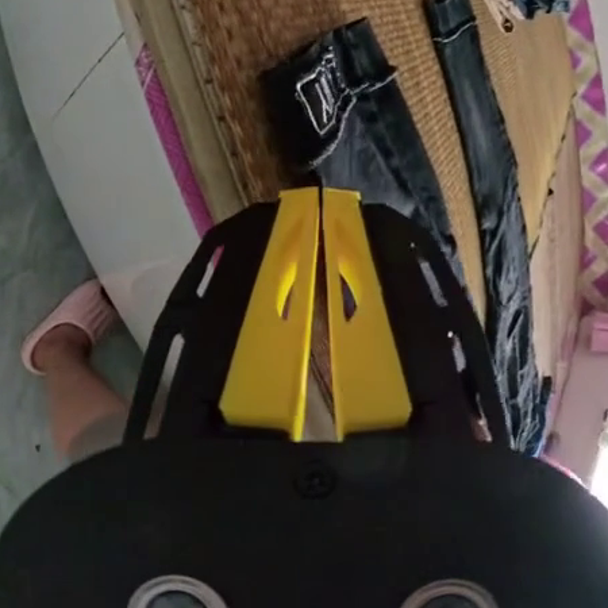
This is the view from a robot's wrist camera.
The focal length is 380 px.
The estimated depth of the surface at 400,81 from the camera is 0.42 m.
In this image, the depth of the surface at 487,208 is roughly 0.67 m.
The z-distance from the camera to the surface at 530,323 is 1.12 m.
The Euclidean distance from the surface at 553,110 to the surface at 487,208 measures 1.23 m.
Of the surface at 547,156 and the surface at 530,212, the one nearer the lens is the surface at 530,212.
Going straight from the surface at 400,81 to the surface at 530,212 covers 0.80 m.
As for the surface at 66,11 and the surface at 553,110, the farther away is the surface at 553,110.
